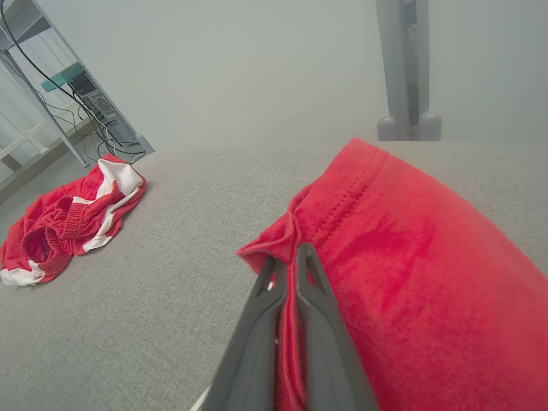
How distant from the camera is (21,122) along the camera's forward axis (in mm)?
2048

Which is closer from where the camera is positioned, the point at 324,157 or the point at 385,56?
the point at 324,157

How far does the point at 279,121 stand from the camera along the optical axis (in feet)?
2.303

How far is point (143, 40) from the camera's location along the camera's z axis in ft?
2.425

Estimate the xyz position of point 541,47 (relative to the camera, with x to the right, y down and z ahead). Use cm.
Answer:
(36.4, -21.7, 36.4)

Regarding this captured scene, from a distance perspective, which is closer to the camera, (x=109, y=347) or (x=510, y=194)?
(x=510, y=194)

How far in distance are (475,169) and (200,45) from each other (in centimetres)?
64.6

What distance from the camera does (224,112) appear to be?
78.0 cm

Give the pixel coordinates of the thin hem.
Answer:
[346,198]

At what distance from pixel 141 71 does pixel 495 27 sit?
0.824 meters

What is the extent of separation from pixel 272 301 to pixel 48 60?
2.575 metres

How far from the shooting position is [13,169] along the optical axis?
2054 millimetres

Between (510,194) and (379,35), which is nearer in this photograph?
(510,194)

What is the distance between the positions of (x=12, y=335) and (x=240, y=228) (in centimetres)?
27.6

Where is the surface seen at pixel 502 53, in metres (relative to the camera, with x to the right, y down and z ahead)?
(0.330, -0.221, 0.396)

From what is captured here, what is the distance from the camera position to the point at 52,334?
25.9cm

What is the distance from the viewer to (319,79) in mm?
570

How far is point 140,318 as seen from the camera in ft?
0.734
